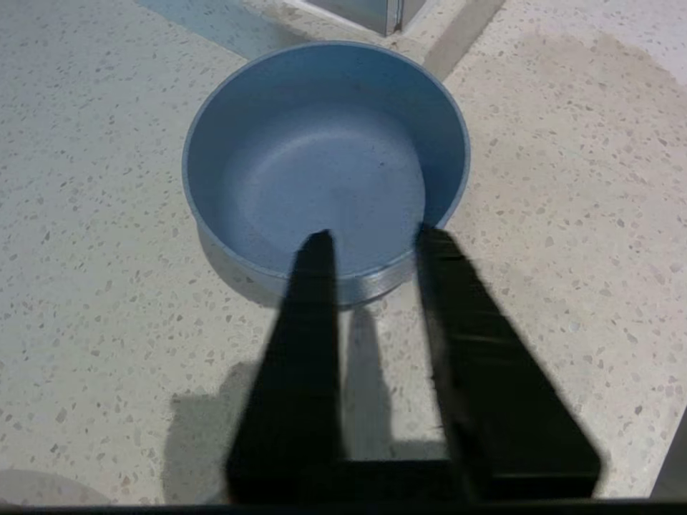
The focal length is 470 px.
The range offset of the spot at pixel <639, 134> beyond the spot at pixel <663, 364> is 4.8 cm.
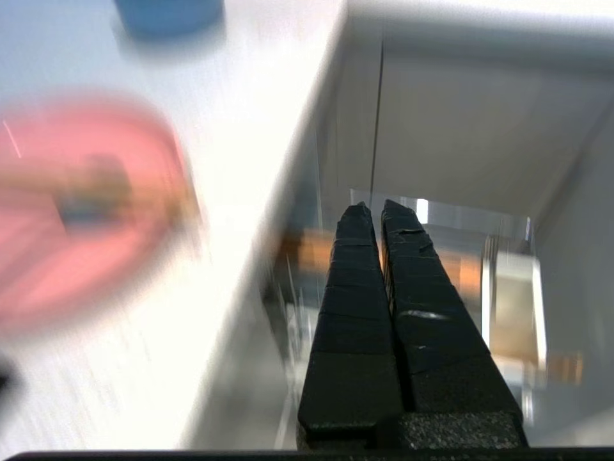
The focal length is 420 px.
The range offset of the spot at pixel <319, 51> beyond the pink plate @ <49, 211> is 13.6 cm.
